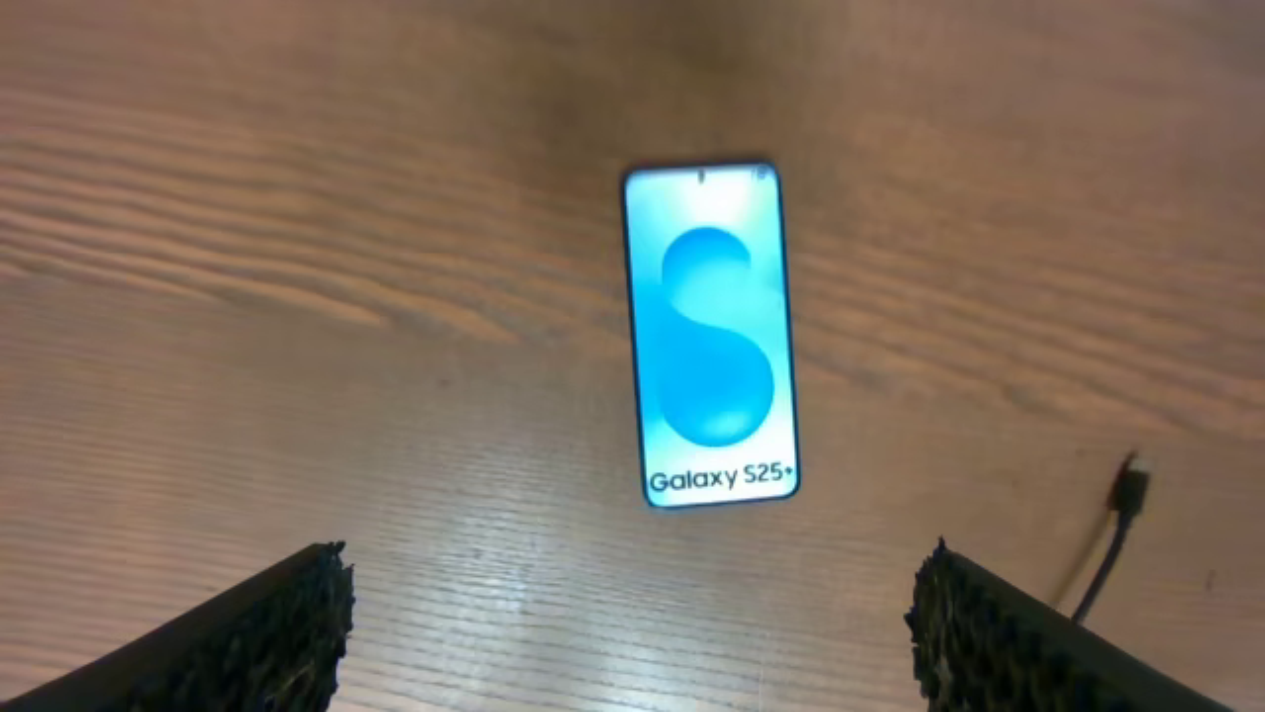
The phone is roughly 7.4cm across.
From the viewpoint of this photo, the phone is 30.1cm away.
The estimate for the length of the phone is 15.7cm.
